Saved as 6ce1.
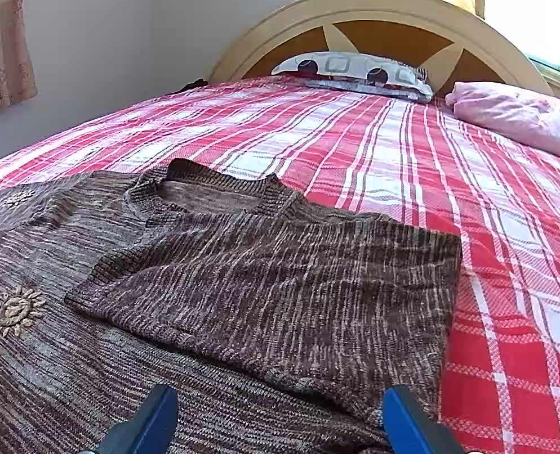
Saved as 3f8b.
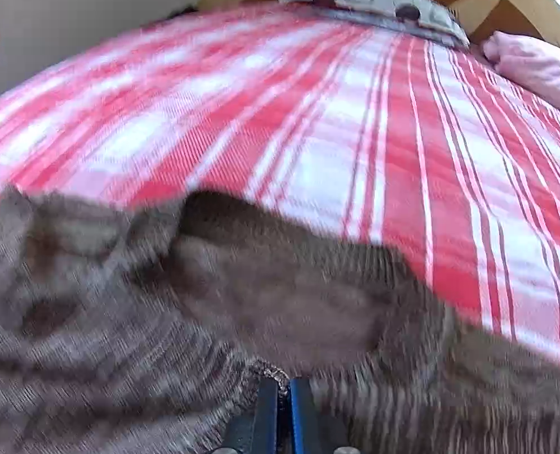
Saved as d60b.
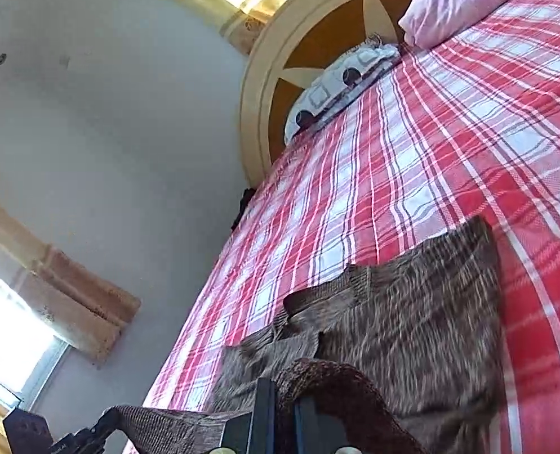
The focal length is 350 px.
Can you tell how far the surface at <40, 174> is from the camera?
That's 1683 mm.
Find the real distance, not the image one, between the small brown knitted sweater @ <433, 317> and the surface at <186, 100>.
It's about 1970 mm.
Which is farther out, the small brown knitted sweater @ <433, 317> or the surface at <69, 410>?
The surface at <69, 410> sits farther back.
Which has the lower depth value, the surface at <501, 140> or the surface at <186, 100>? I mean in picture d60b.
The surface at <501, 140> is in front.
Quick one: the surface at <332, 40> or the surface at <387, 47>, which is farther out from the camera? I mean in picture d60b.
That would be the surface at <332, 40>.
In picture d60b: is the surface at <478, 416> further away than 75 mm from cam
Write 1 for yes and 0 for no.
1
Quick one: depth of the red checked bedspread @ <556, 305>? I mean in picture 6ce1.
Its depth is about 203 mm.
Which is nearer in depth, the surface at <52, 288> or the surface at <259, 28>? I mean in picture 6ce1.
The closer one is the surface at <52, 288>.
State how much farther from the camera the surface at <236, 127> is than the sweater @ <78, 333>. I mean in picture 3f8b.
By about 149 mm.
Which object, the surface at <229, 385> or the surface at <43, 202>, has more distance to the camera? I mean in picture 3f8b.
I'd go with the surface at <43, 202>.
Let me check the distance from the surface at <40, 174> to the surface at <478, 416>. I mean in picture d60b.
I'd say 2203 mm.
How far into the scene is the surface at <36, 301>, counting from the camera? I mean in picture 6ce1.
That's 187 mm.
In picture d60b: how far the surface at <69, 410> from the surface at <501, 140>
About 1744 mm, straight-line.
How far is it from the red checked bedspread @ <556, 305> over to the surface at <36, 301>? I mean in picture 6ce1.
About 381 mm, straight-line.
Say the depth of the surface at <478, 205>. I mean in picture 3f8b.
Approximately 221 mm.
